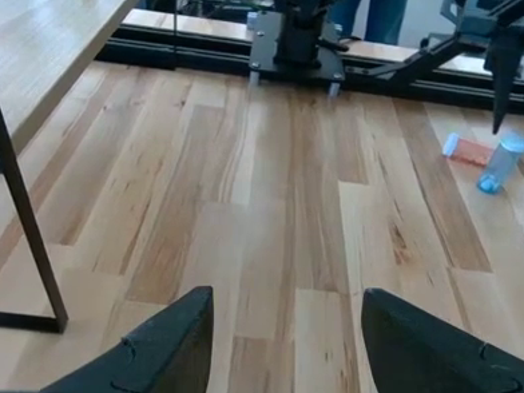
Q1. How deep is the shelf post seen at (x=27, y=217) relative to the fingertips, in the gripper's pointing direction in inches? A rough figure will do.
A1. 4

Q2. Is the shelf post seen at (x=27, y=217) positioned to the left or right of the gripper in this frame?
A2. left

